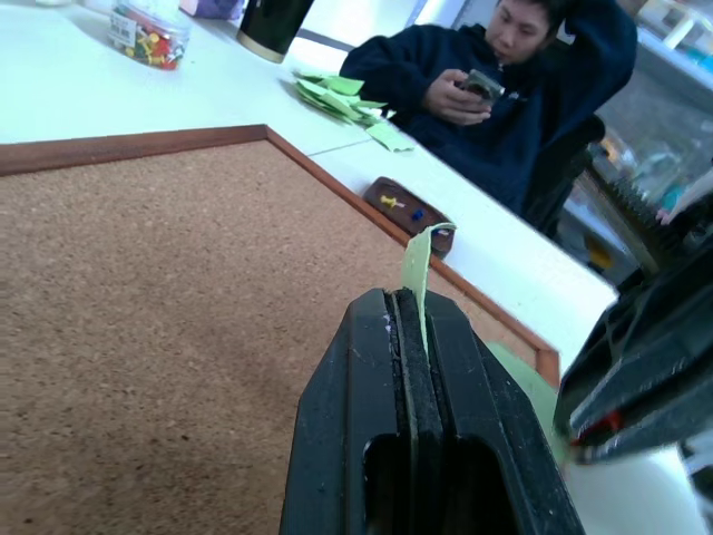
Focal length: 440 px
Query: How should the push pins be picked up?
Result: Grip each one by its plastic head and keep the sharp point facing away from people.
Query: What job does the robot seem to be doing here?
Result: Pinning green paper to a cork board
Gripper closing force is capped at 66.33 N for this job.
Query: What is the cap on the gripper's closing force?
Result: The closing force is capped at 66.33 N.
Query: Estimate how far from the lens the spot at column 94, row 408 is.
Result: Approx. 12.9 centimetres.
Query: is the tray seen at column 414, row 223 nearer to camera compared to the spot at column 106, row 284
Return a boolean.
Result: False
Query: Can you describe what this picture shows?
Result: A black gripper holds a piece of light green paper over a wood-framed cork board on a white table, with another gripper at the right and a person in a dark top looking at a phone in the background.
